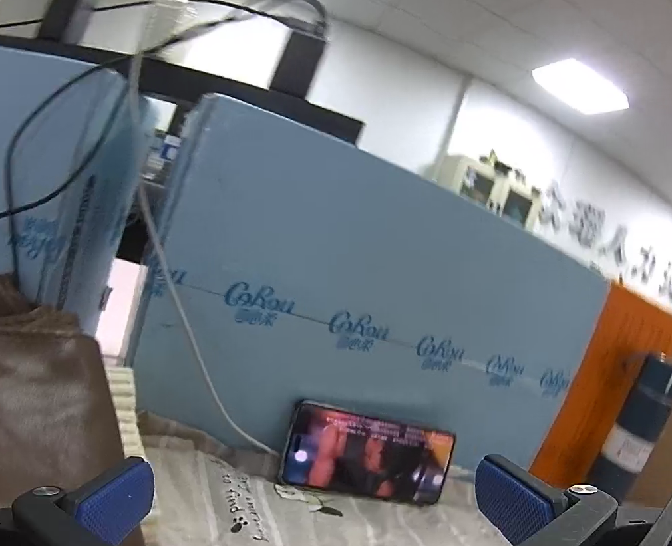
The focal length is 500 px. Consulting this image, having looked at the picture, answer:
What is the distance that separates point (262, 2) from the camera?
0.42 m

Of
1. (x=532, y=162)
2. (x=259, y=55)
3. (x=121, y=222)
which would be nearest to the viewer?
(x=121, y=222)

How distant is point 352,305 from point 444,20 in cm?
360.2

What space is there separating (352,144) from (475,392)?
26.6 cm

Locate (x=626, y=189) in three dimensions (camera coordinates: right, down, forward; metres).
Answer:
(2.964, -0.940, 4.454)

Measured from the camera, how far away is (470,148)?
4166 mm

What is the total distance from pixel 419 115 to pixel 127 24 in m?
2.58

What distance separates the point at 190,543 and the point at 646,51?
10.875 feet

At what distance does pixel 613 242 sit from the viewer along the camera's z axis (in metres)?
4.48

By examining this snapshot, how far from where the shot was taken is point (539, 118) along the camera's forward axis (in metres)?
4.24

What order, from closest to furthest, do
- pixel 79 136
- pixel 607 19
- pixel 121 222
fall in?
pixel 79 136, pixel 121 222, pixel 607 19

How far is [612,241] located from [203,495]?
509.0 cm

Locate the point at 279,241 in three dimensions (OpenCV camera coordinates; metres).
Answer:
(-0.042, -0.024, 0.371)

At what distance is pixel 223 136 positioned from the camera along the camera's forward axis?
13.43 inches

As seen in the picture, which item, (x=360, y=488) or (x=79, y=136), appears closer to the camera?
(x=79, y=136)

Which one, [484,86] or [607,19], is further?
[484,86]

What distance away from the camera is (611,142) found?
4.10m

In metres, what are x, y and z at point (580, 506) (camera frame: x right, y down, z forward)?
(0.048, 0.043, 0.080)

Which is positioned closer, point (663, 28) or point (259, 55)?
point (663, 28)

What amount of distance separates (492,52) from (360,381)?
3816 mm

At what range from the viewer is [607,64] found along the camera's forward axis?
2832 millimetres

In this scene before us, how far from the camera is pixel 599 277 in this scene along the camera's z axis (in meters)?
0.51

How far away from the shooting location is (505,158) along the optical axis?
4.21 metres
